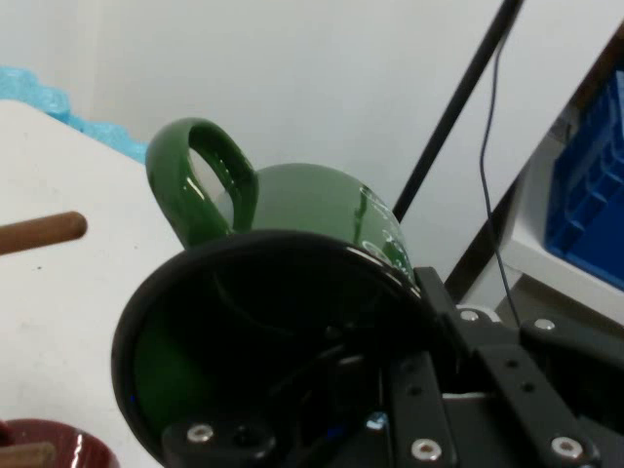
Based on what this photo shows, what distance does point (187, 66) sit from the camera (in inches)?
35.86

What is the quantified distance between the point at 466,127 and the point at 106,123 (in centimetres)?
57.4

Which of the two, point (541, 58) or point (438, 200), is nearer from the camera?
point (541, 58)

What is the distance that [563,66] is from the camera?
0.775 m

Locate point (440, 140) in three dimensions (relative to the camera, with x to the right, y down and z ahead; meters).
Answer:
(0.142, -0.103, 0.656)

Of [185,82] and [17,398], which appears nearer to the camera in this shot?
[17,398]

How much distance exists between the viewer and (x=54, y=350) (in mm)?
465

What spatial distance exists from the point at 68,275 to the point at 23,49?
0.470 metres

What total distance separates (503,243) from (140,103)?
641mm

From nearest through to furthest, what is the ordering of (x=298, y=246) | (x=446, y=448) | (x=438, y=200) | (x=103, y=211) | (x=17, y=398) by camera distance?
(x=446, y=448) → (x=298, y=246) → (x=17, y=398) → (x=103, y=211) → (x=438, y=200)

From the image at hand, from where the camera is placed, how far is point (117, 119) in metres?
1.001

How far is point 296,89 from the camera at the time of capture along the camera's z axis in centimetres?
89.0

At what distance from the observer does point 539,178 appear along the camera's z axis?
1.185m

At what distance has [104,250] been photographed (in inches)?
22.14

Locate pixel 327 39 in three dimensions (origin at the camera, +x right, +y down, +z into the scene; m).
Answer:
(0.020, -0.273, 0.832)

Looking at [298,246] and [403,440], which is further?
[298,246]

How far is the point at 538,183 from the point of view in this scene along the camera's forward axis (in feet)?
3.815

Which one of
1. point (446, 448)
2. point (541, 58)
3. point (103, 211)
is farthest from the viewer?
point (541, 58)

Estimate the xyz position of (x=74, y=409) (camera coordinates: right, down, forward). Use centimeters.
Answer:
(-17.3, 12.9, 43.3)

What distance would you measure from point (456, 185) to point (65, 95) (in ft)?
2.004

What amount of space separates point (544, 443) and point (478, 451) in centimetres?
1.2

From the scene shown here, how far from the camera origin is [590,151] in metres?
1.016

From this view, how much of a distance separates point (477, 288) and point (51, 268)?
727 mm
